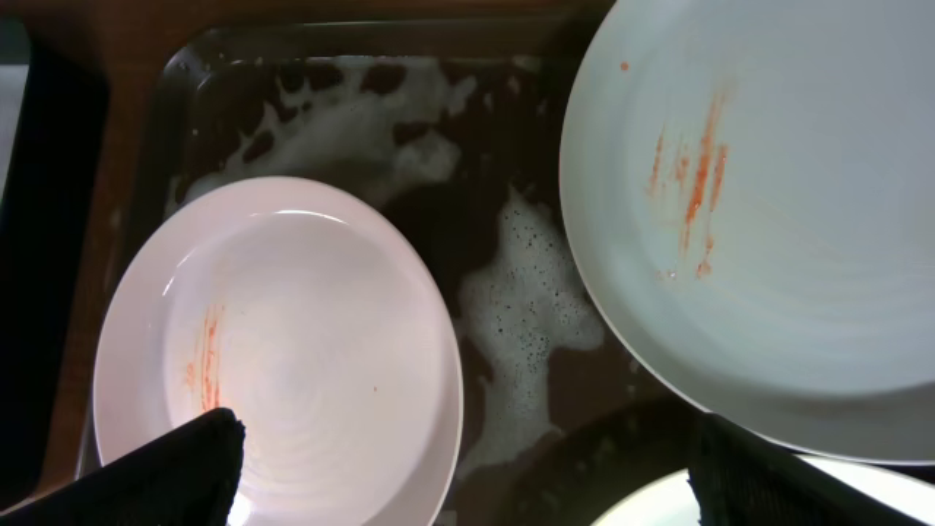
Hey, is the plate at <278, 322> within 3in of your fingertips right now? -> No.
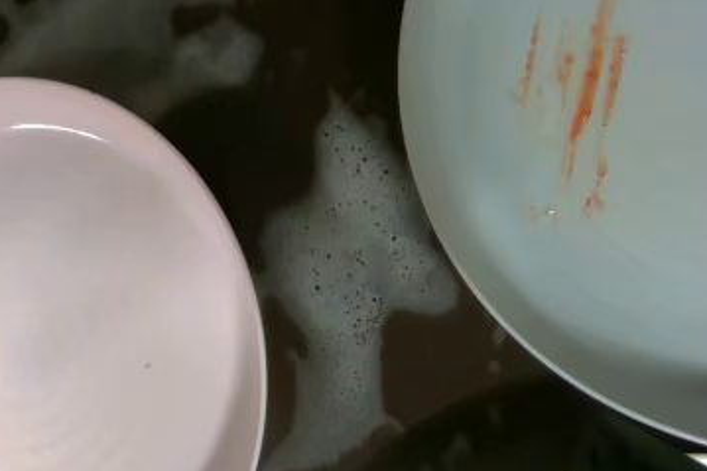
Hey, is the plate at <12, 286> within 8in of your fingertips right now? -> Yes.
